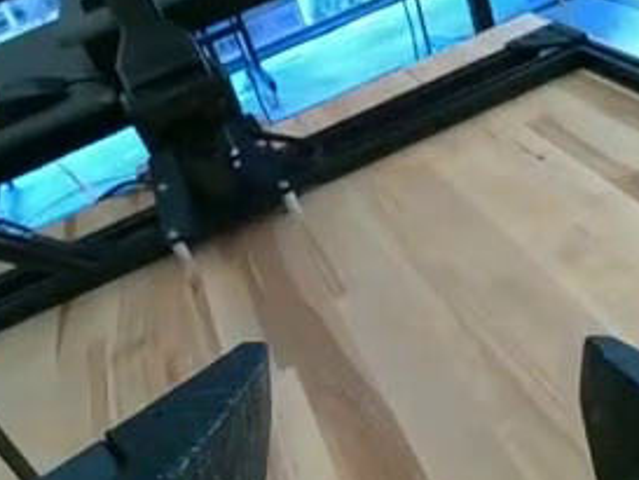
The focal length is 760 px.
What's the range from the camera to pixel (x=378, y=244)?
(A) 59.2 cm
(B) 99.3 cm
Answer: A
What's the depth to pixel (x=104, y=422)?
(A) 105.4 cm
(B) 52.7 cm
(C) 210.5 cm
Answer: B
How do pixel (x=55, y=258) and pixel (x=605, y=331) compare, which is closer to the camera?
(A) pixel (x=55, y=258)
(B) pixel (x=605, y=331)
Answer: B
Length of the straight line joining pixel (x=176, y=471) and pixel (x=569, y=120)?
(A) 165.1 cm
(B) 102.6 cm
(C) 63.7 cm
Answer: C
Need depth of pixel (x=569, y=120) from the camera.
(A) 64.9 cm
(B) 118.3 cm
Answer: A
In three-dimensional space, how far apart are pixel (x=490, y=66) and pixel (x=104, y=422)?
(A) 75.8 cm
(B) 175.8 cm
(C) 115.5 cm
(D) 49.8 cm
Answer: D
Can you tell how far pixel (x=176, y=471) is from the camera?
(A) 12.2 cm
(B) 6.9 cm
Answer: B
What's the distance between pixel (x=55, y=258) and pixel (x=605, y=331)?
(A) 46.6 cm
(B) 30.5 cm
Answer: A
